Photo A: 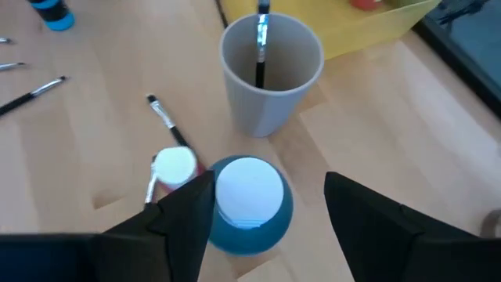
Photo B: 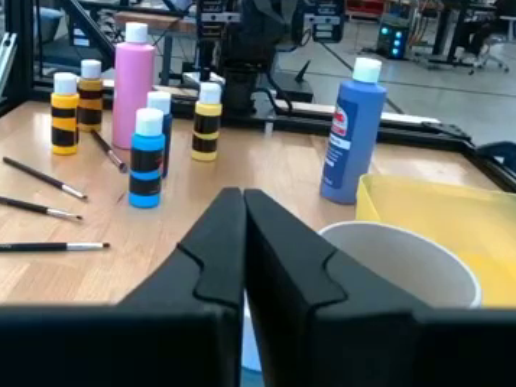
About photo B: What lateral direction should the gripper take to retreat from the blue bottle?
left
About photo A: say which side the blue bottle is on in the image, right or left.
left
